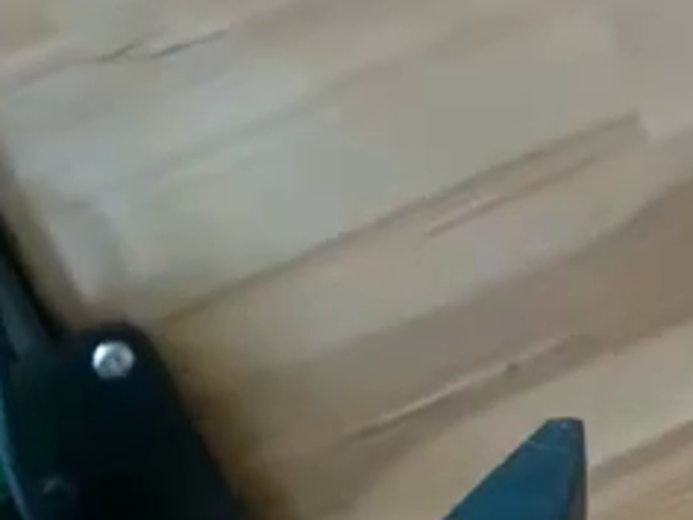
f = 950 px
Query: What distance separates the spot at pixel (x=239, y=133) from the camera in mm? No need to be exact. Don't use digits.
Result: two hundred seventy-six millimetres
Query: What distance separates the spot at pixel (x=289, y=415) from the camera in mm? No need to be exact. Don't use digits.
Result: two hundred ninety-three millimetres
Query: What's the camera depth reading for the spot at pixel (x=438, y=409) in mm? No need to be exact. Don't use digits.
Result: two hundred ninety-one millimetres
